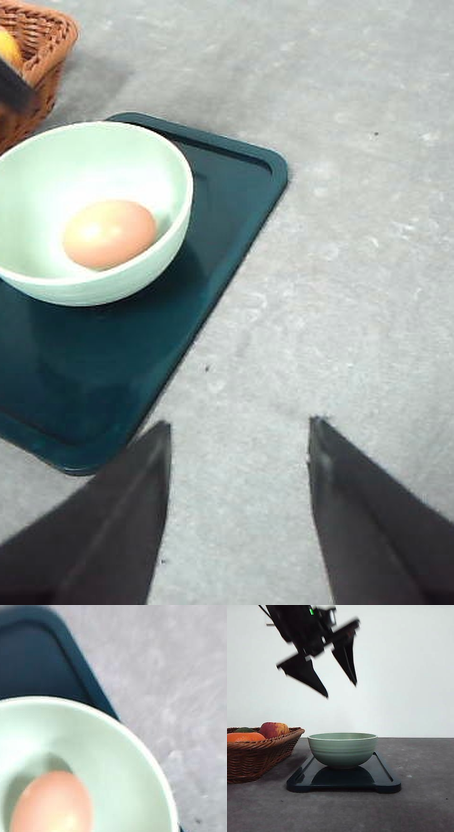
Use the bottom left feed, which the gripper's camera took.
At what distance from the camera does the surface at column 80, row 807 appear? Measure in millimetres. Return JSON.
=> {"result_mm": 257}
How much farther into the scene does the surface at column 73, row 692 lie than the egg near column 50, row 825? Measure in millimetres. Return JSON.
=> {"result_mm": 49}
Which would the camera see as farther away: the surface at column 198, row 619 or the surface at column 142, row 819? Return JSON.
=> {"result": "surface at column 198, row 619"}
Guess how far the surface at column 225, row 627 is from the lens. Measure in millimetres. Return JSON.
=> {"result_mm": 352}
What is the depth value of the surface at column 193, row 618? Measure in millimetres. Return JSON.
=> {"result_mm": 346}
